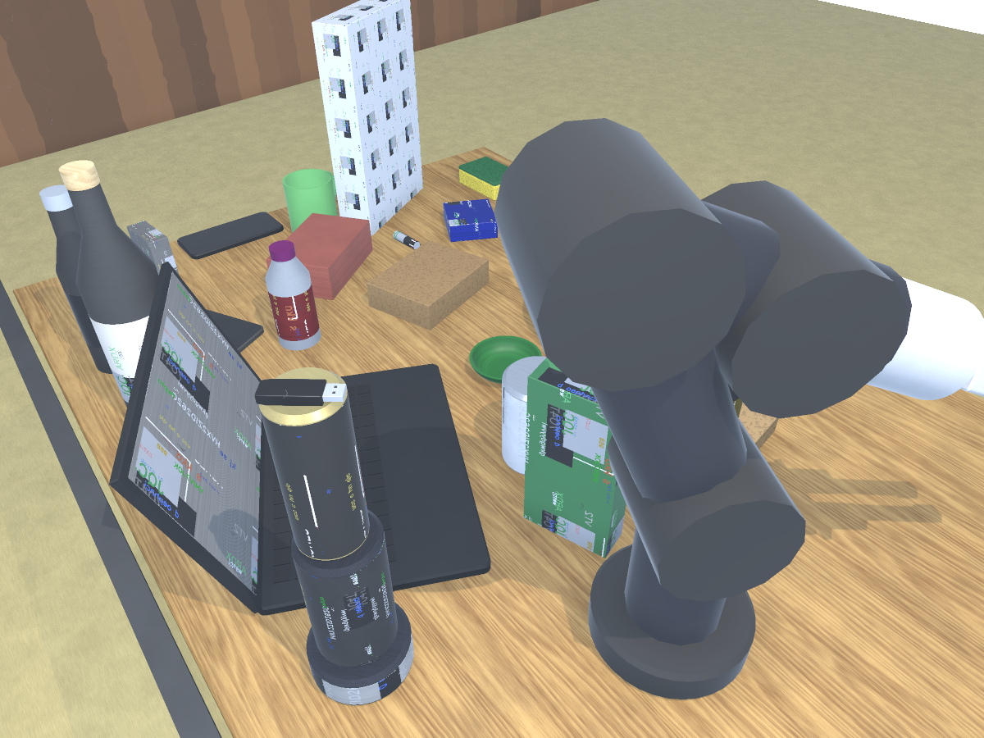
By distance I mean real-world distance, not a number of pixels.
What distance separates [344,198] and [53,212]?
1.485 ft

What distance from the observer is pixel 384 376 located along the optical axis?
90.6 centimetres

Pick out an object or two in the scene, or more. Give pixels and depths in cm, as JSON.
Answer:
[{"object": "can", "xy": [319, 471], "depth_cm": 46.1}]

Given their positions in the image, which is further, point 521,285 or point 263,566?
point 263,566

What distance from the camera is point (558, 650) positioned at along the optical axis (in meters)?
0.635

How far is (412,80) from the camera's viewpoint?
1220 mm

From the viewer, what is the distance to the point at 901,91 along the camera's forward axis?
354.8 cm

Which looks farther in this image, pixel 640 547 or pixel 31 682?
pixel 31 682

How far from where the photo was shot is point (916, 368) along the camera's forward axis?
47.1 centimetres

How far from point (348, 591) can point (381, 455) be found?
28.5cm

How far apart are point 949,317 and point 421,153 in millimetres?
2729

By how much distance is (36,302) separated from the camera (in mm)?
1061

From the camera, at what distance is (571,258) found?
1.103 feet

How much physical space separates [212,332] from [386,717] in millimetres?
438

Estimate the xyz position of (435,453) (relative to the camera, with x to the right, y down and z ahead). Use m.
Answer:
(-0.061, 0.091, 0.803)

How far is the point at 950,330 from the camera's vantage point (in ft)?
1.535

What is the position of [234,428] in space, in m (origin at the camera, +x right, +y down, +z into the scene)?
(-0.260, 0.060, 0.757)

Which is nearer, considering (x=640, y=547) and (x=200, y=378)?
(x=640, y=547)
